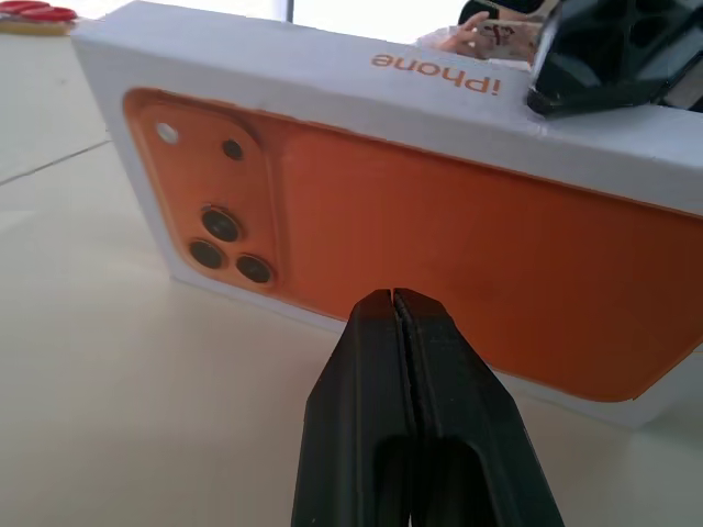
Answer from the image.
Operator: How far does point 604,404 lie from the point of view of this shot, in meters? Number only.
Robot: 0.132
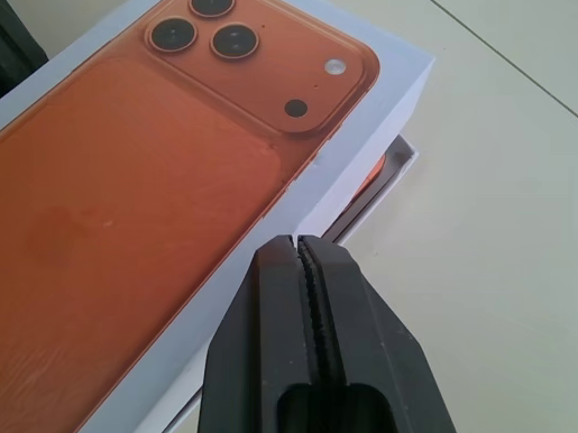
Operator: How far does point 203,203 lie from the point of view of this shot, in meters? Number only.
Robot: 0.111
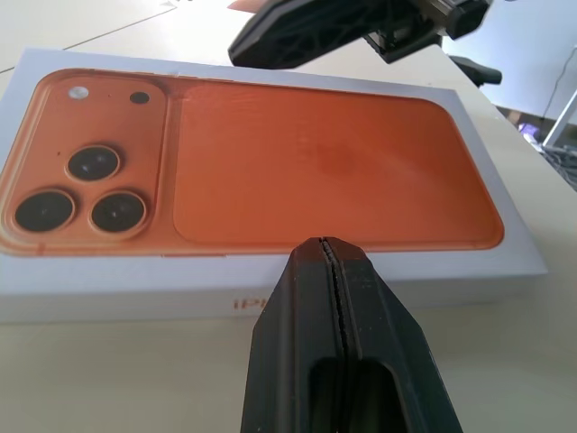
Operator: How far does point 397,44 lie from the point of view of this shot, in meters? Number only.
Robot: 0.170
